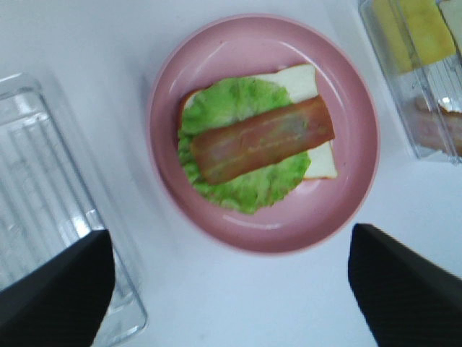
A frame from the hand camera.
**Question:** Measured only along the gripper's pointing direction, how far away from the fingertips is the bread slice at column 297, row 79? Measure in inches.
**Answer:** 8.6 inches

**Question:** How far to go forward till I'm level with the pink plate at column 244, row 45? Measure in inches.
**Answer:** 9.2 inches

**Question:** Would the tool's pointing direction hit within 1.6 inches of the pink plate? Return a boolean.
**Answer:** False

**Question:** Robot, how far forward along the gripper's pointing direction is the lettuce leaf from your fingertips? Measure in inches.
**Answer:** 7.6 inches

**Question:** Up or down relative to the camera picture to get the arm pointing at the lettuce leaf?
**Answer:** Up

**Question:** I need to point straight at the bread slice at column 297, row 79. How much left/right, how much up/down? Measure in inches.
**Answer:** Right: 2.5 inches, then up: 1.0 inches

